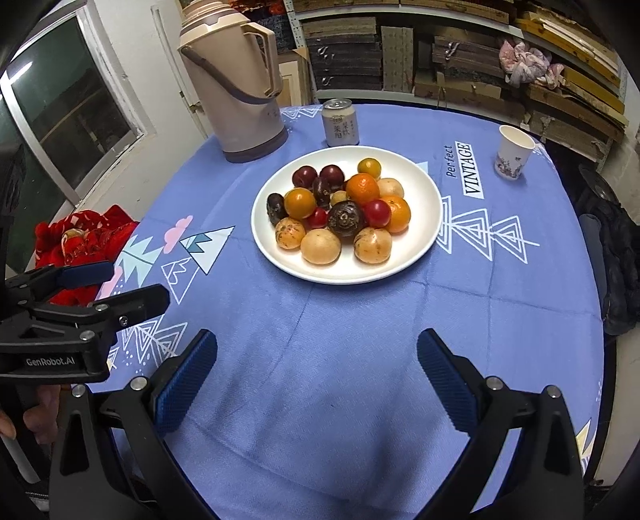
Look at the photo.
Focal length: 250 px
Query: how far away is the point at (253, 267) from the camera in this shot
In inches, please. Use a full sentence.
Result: From the lens, the point at (253, 267) is about 12.7 in away.
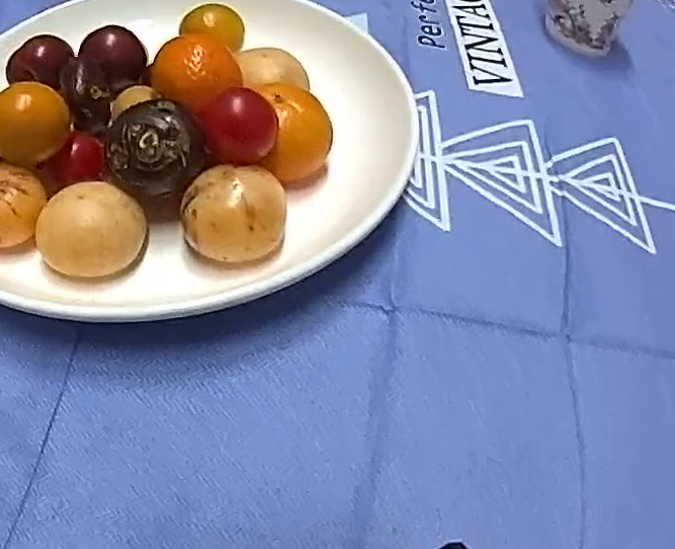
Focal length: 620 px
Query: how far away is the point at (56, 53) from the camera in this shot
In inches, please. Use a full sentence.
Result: From the lens, the point at (56, 53) is about 11.9 in away.
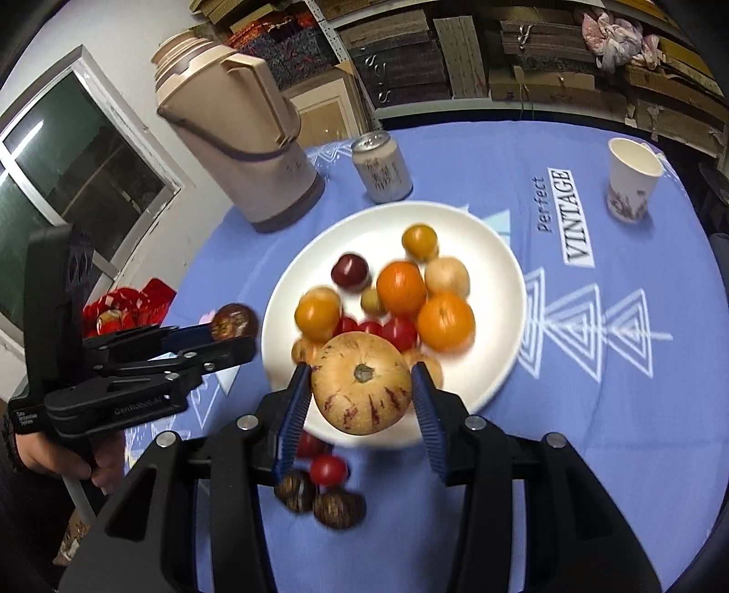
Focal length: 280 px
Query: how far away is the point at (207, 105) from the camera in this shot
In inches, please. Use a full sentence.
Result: From the lens, the point at (207, 105) is about 10.4 in away.
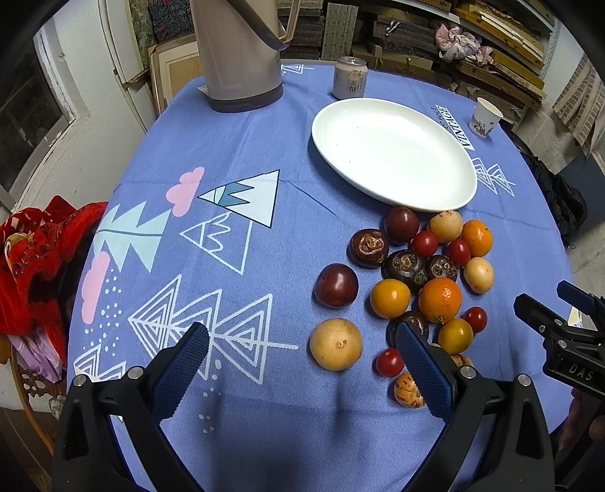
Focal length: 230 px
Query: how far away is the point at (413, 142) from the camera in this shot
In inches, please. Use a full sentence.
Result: From the lens, the point at (413, 142) is about 12.8 in away.
